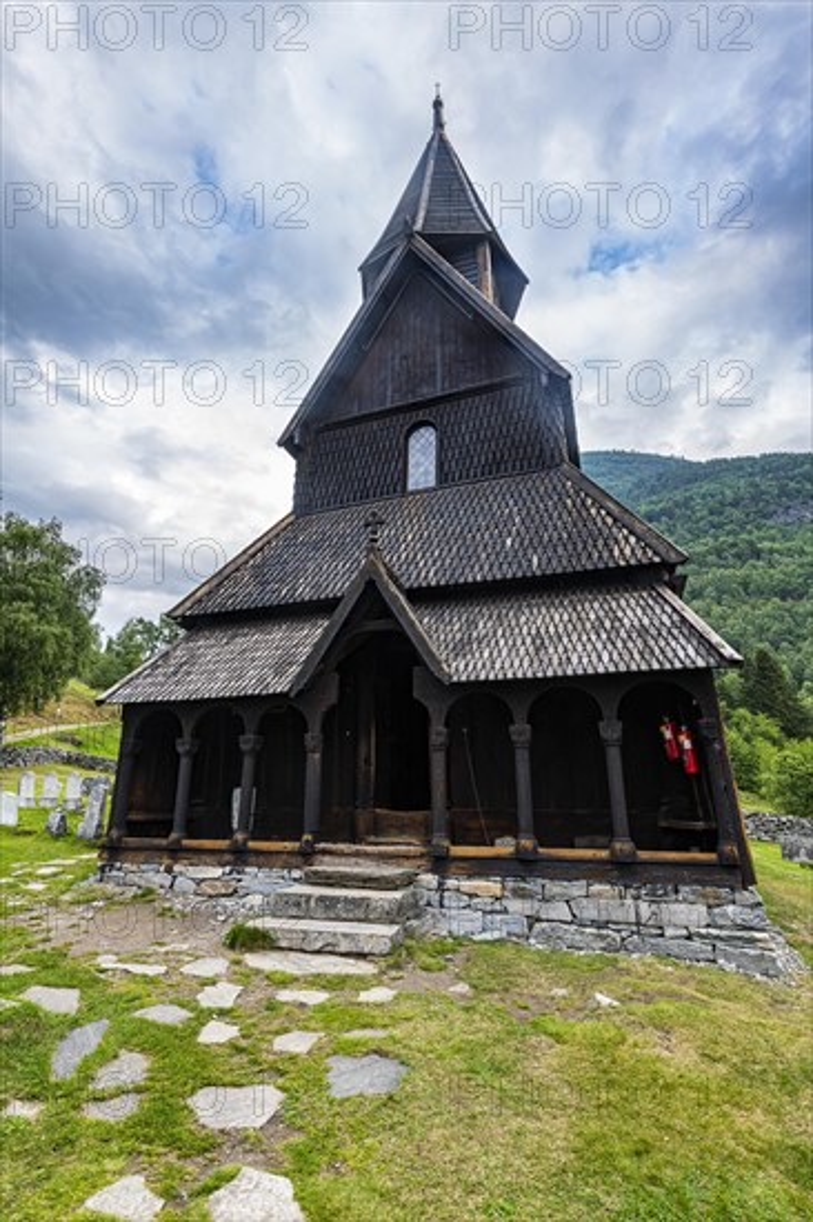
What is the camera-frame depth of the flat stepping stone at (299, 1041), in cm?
444.1
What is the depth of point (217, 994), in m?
5.354
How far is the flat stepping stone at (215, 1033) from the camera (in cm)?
457.0
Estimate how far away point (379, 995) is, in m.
5.453
